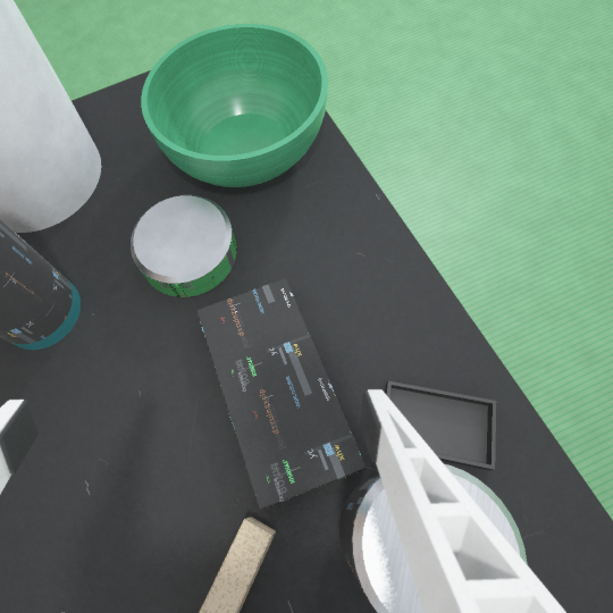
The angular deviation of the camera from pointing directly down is 23 degrees.
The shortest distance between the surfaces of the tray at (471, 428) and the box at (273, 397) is 1.6 cm.
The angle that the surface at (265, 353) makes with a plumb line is 90 degrees.
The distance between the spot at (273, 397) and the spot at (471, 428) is 14.1 cm.
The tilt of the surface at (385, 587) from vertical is 90 degrees.
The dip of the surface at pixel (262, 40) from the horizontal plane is 86 degrees.
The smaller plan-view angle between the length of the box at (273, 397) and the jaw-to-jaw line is 72 degrees.
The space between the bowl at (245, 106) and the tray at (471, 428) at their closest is 19.0 cm.
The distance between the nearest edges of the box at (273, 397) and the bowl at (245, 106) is 8.8 cm.
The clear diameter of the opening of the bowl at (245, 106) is 14.8 cm.
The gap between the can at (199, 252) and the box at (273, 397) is 1.9 cm.
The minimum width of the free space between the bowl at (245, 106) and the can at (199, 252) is 1.4 cm.
